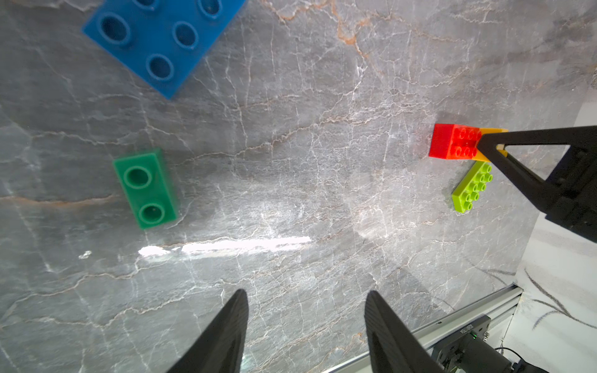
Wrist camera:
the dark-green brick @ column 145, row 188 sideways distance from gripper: 7.0 cm left
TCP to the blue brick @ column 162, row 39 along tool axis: 3.6 cm
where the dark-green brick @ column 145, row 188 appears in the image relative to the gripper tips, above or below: above
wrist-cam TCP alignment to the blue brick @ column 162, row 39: 5.6 cm left; 9.9 cm up
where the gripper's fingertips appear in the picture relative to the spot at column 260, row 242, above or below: below
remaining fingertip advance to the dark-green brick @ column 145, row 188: 1.9 cm
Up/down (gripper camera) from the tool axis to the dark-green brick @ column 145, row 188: up
